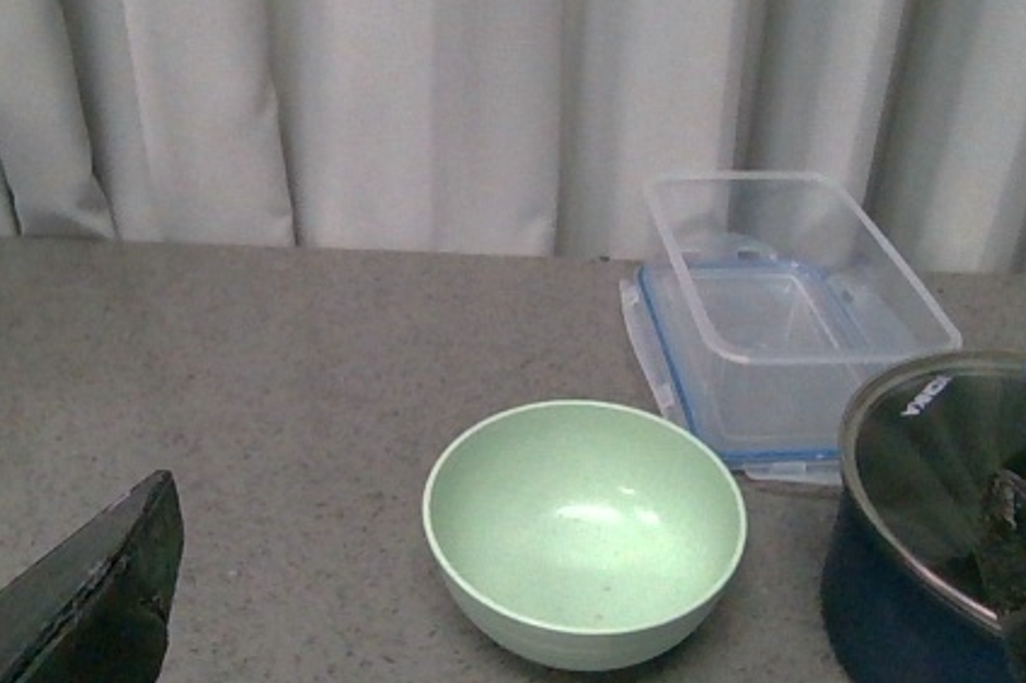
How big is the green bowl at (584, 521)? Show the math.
Real size ≈ 12.9 cm
Edges: (427, 536), (744, 536)
Size in the image = 744 - 427 = 317 px
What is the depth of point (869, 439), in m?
0.395
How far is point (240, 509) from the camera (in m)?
0.484
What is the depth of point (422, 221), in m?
0.701
